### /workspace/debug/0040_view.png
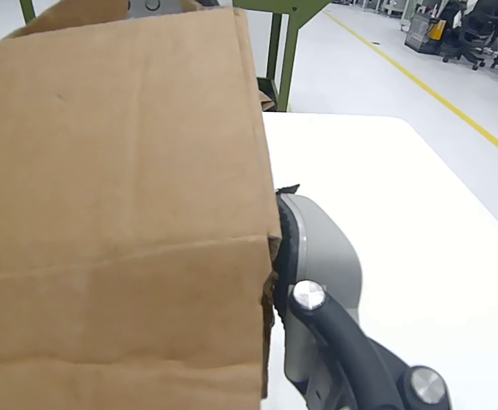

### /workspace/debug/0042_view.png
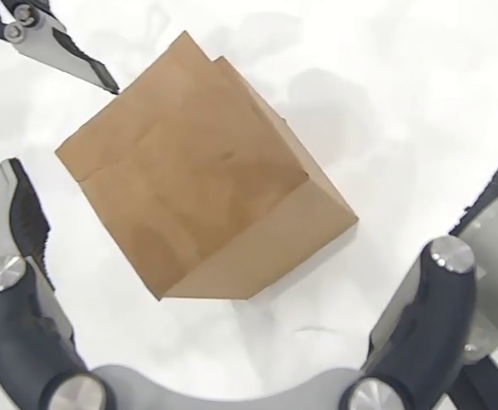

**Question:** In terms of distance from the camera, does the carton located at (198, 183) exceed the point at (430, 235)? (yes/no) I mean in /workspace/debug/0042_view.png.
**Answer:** no

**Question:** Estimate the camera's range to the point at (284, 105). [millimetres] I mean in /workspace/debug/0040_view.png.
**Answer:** 1020

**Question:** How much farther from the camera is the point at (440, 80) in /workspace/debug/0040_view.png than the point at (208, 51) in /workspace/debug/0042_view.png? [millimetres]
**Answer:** 2904

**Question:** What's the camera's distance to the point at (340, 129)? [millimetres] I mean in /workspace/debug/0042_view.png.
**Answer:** 242

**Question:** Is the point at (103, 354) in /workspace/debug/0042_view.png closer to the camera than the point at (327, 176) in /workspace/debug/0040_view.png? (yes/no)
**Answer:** yes

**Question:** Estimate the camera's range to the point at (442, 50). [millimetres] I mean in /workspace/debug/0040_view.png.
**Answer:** 4049

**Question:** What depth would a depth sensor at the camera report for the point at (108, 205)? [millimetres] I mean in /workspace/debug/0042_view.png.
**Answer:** 191

